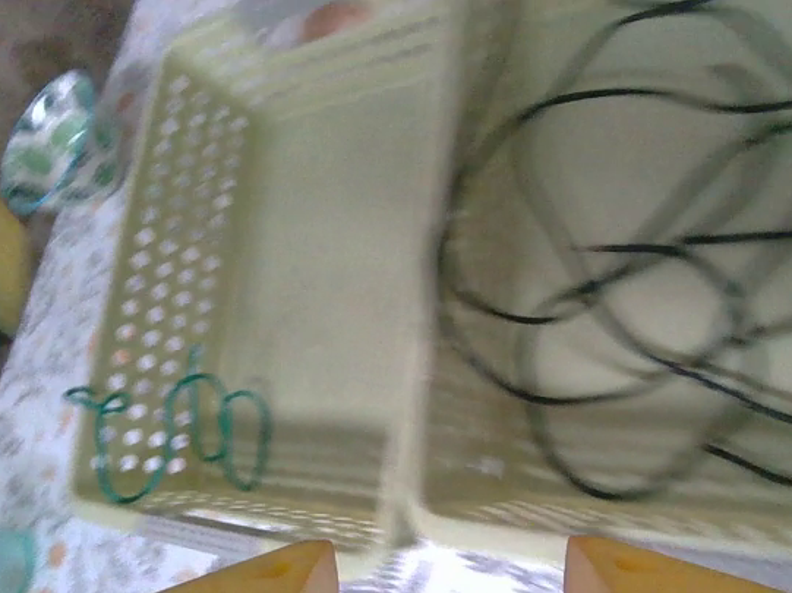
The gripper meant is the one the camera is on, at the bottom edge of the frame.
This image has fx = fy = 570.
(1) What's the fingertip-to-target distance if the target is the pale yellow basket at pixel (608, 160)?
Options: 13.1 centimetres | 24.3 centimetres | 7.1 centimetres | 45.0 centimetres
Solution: 24.3 centimetres
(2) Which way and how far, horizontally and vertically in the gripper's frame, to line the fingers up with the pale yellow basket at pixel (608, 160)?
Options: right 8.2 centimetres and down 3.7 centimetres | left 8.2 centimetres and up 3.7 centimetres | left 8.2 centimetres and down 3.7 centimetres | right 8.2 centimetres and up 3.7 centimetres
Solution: right 8.2 centimetres and up 3.7 centimetres
